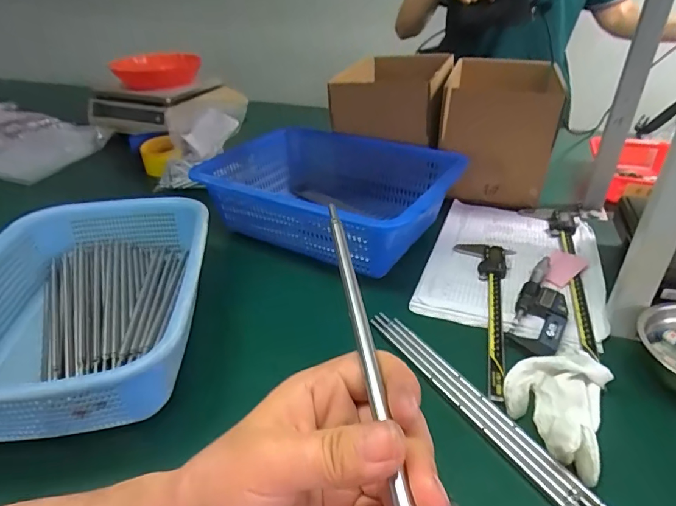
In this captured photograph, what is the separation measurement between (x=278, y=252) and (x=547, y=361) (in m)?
0.381

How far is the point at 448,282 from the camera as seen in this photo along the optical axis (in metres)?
0.580

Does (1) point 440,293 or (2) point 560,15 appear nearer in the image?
(1) point 440,293

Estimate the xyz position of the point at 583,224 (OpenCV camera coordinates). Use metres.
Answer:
(0.370, -0.044, 0.675)

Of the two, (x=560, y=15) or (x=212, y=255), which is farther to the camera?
(x=560, y=15)

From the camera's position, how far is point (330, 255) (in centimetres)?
62.4

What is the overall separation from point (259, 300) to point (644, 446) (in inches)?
20.95

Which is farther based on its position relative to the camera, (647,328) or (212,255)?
(212,255)

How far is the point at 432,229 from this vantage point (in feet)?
2.247

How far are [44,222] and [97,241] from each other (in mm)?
62

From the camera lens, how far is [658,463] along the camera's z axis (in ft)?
1.213

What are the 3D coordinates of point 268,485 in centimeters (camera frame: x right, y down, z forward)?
(-2.5, 8.2, 15.9)

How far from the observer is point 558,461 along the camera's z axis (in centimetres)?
36.8

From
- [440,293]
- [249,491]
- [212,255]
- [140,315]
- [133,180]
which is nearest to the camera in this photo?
[249,491]

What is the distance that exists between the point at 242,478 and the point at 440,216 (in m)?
0.602

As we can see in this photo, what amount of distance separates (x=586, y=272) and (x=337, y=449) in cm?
53.6

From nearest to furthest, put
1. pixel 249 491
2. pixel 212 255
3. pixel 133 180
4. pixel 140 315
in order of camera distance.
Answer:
1. pixel 249 491
2. pixel 140 315
3. pixel 212 255
4. pixel 133 180

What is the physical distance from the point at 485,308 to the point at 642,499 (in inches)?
9.28

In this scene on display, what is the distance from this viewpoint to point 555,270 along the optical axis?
581mm

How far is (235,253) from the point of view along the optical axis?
2.252ft

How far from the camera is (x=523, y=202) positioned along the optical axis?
72.6cm

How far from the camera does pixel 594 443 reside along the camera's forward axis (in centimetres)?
37.3

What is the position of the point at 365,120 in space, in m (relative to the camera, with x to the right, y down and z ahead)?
(0.050, -0.246, 0.831)
